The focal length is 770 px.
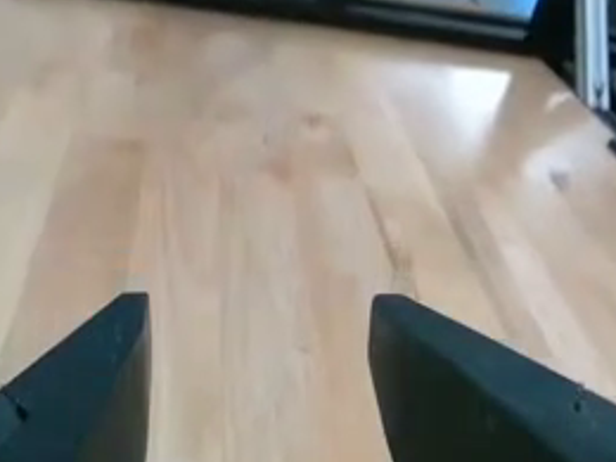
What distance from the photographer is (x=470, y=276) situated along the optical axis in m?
0.44

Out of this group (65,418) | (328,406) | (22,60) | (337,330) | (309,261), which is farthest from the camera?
(22,60)

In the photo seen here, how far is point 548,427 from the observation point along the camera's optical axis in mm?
71

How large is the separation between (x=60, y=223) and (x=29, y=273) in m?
0.05

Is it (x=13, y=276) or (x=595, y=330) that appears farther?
(x=595, y=330)

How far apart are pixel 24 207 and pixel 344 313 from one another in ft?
0.58

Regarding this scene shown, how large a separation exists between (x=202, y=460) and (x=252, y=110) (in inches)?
12.68

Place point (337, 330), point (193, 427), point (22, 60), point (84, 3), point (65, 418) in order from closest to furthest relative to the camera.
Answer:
point (65, 418) → point (193, 427) → point (337, 330) → point (22, 60) → point (84, 3)

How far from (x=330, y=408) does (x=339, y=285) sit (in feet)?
0.29

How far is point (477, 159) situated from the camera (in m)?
0.57

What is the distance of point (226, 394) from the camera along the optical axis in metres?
0.32

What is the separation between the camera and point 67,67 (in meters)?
0.56

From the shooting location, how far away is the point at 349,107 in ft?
1.97

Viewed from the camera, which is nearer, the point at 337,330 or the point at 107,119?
the point at 337,330

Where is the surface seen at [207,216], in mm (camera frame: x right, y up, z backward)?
(-58, 8, -429)

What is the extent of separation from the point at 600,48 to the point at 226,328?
20.66 inches

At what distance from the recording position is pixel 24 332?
32.1 cm

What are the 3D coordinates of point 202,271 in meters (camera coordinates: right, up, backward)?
(-0.054, -0.020, -0.386)

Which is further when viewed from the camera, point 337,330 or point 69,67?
point 69,67

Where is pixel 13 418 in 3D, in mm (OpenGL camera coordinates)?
(-26, -17, -66)

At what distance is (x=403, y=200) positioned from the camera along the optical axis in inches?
19.45

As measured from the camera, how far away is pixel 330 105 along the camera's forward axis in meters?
0.59

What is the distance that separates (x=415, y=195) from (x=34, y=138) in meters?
0.24
